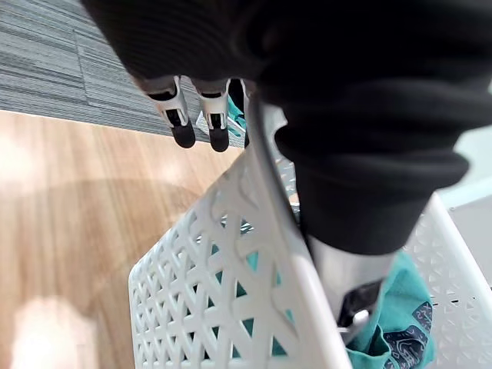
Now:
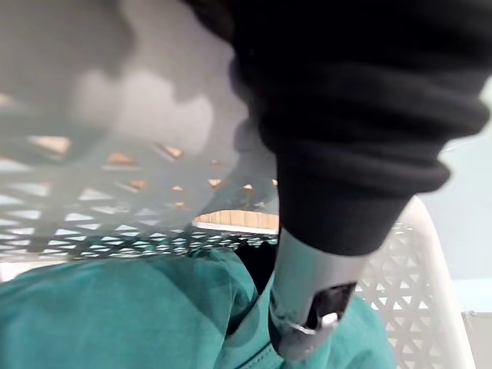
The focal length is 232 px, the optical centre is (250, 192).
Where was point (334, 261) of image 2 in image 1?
moved
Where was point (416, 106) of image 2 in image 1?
on the gripper
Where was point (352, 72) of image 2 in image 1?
on the gripper
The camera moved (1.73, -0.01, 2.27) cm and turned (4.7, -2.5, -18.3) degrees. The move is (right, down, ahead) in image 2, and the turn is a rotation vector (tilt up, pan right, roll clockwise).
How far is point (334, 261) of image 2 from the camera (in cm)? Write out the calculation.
Same point in image 1: it moved, so can't triangulate
Estimated depth ≈ 7.2 cm
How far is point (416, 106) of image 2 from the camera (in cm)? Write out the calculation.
Same point in image 1: it moves with the camera, so can't triangulate
Estimated depth ≈ 4.0 cm
